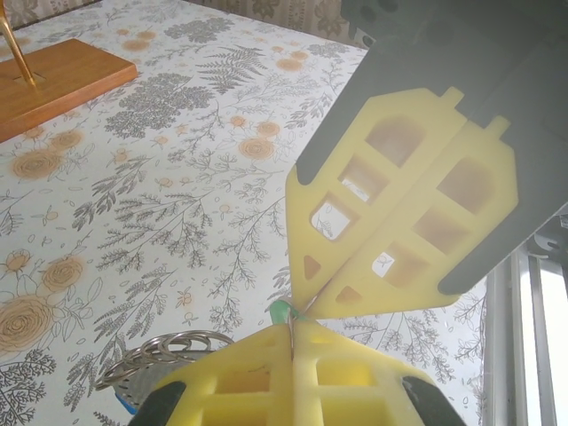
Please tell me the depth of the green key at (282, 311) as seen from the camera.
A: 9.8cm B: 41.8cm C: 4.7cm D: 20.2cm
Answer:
A
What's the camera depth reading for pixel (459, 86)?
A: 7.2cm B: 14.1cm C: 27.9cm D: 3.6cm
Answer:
A
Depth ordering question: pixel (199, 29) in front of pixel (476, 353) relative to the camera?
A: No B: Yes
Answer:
A
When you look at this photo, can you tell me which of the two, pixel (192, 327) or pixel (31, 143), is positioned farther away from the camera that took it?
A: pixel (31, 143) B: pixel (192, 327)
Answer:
A
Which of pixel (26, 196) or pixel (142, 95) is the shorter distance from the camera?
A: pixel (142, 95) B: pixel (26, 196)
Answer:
B
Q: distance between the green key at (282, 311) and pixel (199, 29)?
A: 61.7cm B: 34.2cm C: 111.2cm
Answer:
A
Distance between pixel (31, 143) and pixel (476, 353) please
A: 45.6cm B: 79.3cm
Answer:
A
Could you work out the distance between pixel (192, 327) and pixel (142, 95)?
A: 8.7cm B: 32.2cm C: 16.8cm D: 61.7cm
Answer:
B
